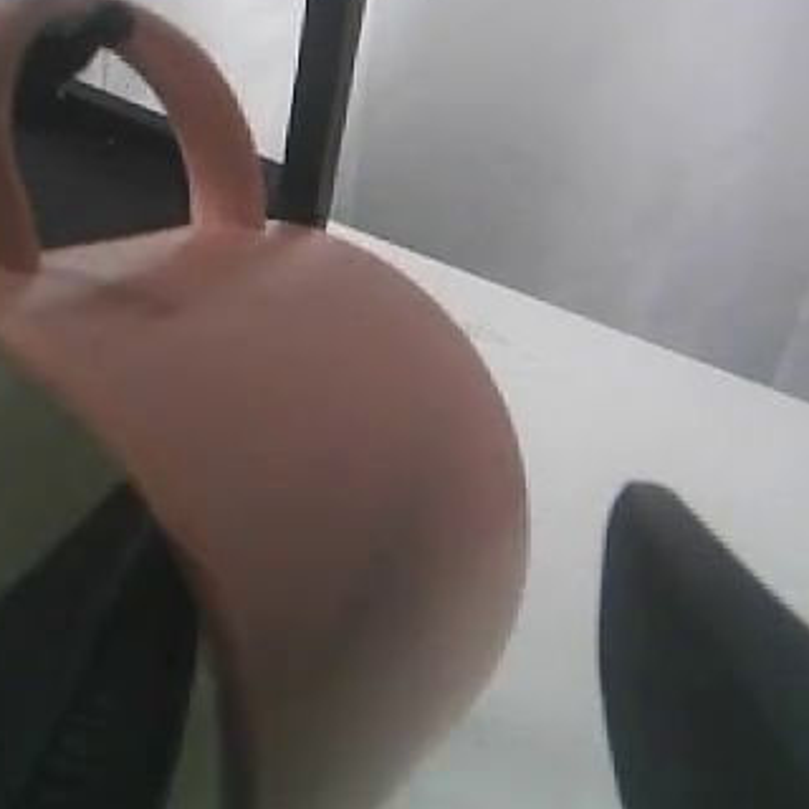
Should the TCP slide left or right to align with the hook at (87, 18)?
left
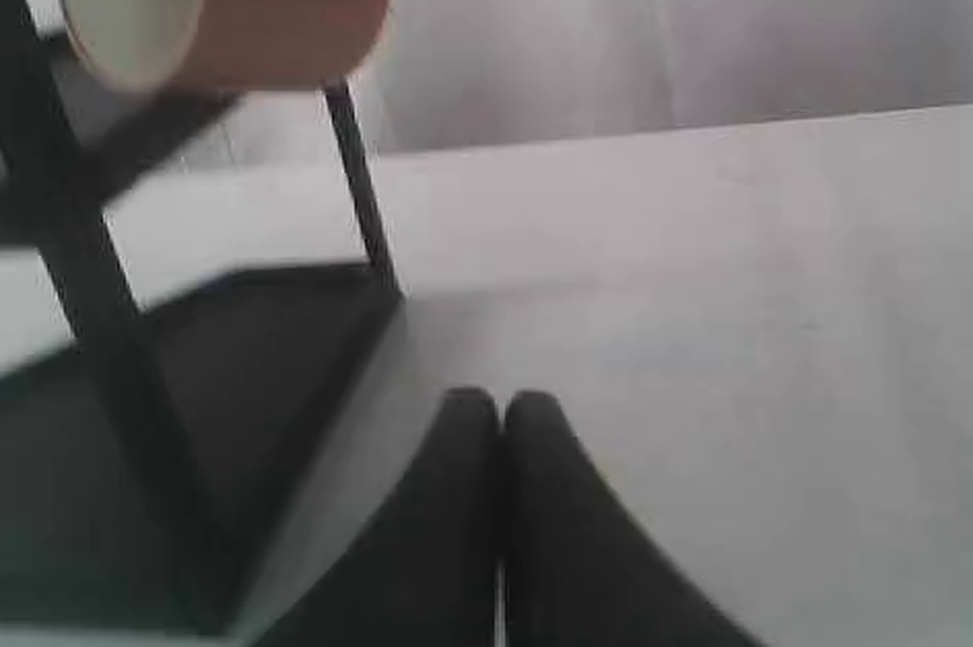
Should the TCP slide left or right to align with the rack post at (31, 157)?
left
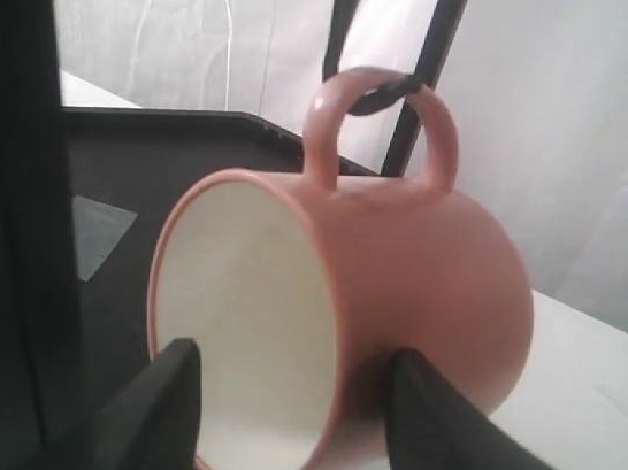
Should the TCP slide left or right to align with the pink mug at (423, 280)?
right
